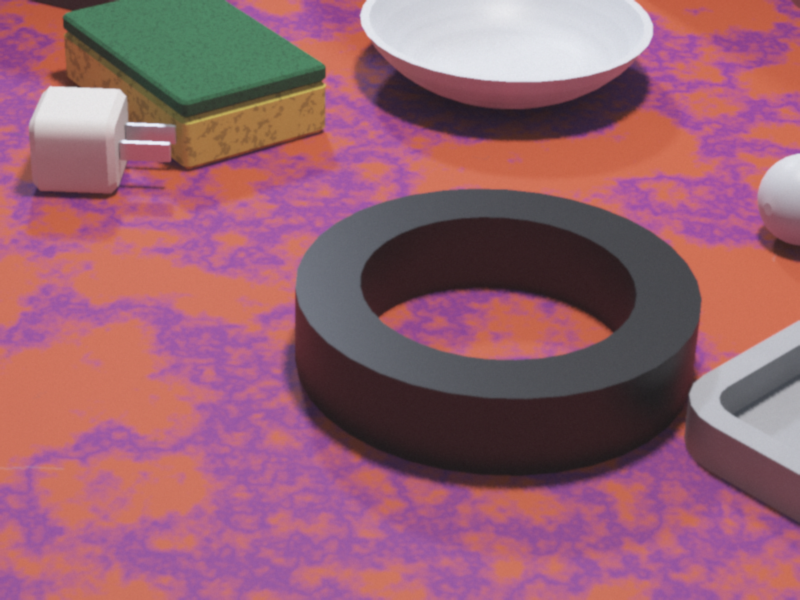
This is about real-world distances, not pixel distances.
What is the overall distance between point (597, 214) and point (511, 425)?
4.00 inches

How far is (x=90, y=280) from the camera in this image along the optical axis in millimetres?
567

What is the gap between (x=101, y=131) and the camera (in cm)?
59.8

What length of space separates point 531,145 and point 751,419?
0.565 feet

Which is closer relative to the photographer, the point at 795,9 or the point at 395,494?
the point at 395,494

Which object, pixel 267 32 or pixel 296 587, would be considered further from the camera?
pixel 267 32

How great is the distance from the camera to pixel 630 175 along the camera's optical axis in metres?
0.634

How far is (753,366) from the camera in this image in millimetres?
512

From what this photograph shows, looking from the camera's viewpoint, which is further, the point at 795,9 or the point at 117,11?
the point at 795,9

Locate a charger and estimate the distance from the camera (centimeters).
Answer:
(90, 140), 59.9 centimeters

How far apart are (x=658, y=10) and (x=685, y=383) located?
0.918ft

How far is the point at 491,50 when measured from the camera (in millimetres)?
708

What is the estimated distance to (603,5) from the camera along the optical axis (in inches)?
27.94

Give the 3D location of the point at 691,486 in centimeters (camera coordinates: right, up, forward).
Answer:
(7.5, -4.8, 48.8)

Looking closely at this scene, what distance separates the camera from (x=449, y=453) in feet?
1.601

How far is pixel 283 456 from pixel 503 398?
6.1cm

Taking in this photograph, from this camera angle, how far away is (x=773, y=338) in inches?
20.63

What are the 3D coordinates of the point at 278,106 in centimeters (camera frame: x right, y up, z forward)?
(-4.1, 6.5, 63.7)
